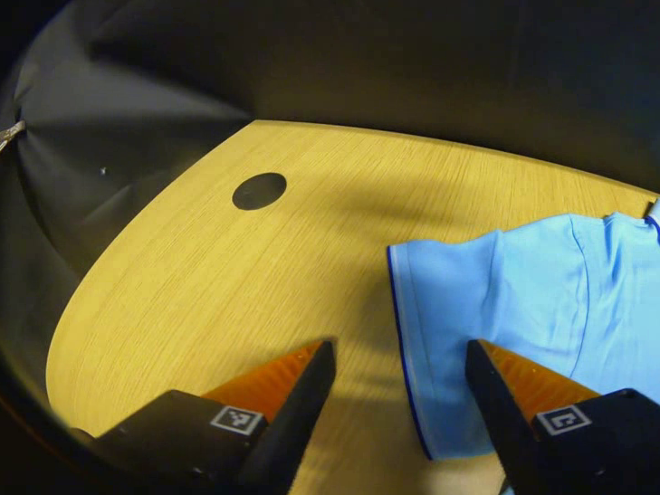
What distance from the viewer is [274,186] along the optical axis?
0.25 m

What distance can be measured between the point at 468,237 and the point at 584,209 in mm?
115

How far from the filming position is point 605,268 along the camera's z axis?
13.4 centimetres

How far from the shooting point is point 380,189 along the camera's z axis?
0.22 m

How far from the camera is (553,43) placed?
98mm

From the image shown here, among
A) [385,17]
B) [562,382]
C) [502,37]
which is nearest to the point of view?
[562,382]

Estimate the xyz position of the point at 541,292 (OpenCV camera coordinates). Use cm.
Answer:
(12.8, 3.6, 14.2)

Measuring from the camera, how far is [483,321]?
14.3cm

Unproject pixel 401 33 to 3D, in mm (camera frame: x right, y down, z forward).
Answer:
(40, -173, 149)

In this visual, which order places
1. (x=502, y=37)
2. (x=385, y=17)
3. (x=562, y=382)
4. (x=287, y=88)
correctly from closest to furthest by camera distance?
1. (x=562, y=382)
2. (x=502, y=37)
3. (x=385, y=17)
4. (x=287, y=88)

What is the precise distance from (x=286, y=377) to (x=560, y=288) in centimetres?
17.0

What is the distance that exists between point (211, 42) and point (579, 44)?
32.6 cm

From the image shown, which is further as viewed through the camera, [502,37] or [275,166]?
[275,166]

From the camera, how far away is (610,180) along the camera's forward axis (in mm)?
174

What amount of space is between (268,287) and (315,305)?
0.121 feet

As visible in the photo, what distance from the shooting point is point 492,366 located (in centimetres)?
10.5

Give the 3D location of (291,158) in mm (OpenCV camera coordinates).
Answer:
(-41, -95, 268)

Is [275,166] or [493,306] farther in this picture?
[275,166]

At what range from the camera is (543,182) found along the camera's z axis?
193 millimetres

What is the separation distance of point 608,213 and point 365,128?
25.8 centimetres

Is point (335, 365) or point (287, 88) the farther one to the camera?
point (287, 88)

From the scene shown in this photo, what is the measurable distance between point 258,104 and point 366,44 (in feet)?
0.55

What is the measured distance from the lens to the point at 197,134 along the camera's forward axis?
355 millimetres
